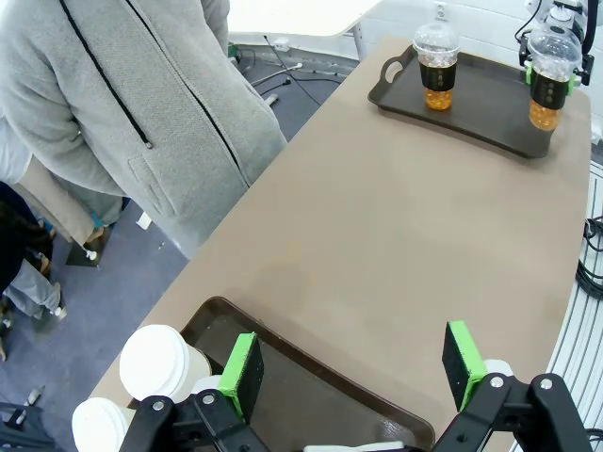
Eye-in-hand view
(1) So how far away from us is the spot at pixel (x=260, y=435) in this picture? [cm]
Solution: about 41.3 cm
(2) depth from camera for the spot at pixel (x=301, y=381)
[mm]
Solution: about 442 mm
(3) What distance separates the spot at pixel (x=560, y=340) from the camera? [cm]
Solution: about 44.7 cm
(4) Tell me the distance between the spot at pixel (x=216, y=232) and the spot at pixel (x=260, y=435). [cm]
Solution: about 36.1 cm
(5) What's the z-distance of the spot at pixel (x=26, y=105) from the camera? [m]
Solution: about 0.366 m
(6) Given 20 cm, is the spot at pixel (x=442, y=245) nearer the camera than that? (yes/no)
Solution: no
